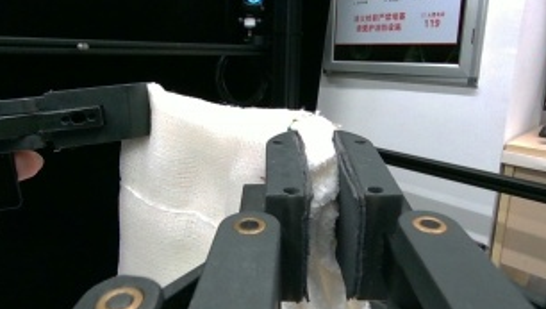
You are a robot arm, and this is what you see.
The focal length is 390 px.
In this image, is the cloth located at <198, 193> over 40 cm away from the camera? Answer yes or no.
no
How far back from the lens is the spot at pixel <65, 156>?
122 cm
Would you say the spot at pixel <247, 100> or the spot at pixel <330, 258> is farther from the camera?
the spot at pixel <247, 100>
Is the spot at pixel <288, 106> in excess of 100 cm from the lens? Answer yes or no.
yes
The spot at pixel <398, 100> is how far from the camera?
144 cm
